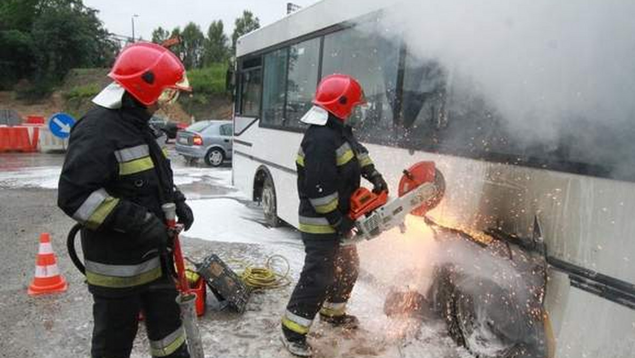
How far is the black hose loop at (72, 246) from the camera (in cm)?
294.7
